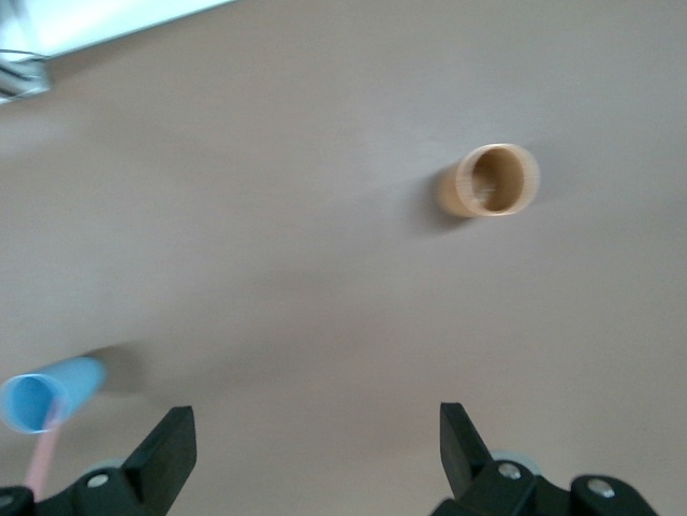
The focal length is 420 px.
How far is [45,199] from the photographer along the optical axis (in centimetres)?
60.7

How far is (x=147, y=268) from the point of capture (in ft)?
2.017

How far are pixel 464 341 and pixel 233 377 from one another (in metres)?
0.352

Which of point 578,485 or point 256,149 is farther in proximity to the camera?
point 256,149

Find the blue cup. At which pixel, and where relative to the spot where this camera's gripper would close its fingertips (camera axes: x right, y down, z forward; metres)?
[49, 396], offset (-0.411, 0.135, 0.422)

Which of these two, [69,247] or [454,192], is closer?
[454,192]

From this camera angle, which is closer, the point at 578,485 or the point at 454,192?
the point at 578,485

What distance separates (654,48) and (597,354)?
435 millimetres

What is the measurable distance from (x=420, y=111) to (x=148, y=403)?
1.956 ft

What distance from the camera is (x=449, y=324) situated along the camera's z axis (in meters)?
0.614

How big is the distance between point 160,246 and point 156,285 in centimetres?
5.9

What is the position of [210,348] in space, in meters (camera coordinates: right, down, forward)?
(-0.204, 0.134, 0.626)

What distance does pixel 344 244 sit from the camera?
0.605m

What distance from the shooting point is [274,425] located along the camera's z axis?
63.7 centimetres

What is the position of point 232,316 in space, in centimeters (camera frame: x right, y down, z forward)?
(-17.0, 8.5, 62.0)

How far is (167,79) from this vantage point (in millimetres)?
585

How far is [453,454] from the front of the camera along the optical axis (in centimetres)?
13.1

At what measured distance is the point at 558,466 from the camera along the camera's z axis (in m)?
0.633
